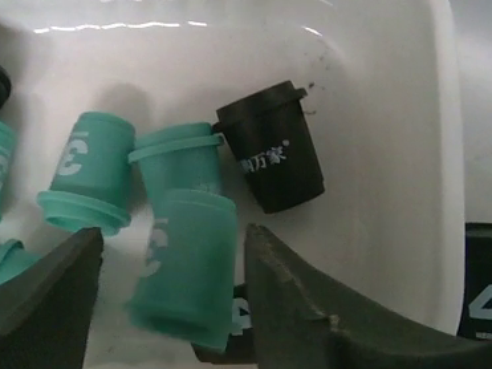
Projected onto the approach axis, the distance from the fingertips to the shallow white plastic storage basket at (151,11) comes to 11.4 cm.
